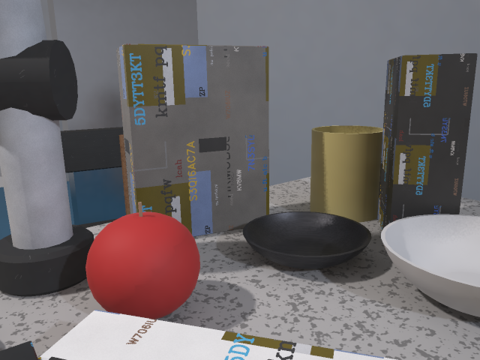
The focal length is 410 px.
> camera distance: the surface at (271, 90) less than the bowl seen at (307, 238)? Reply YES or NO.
NO.
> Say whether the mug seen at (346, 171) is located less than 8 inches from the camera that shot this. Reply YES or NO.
NO.
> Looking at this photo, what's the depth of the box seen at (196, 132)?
16.6 inches.
